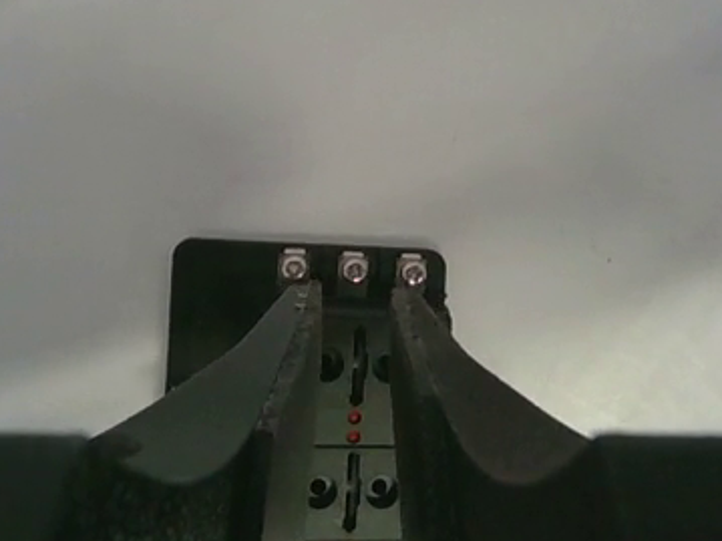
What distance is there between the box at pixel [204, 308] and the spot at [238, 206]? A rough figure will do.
The vector from the box at pixel [204, 308] to the spot at [238, 206] has a length of 0.03 meters.

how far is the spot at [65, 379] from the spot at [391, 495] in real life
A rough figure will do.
The estimated distance from the spot at [65, 379] to the spot at [391, 495] is 0.09 meters.

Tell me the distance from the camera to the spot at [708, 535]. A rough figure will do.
The distance between the lens and the spot at [708, 535] is 0.03 meters.

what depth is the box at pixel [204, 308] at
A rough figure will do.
The camera depth at the box at pixel [204, 308] is 0.20 meters.

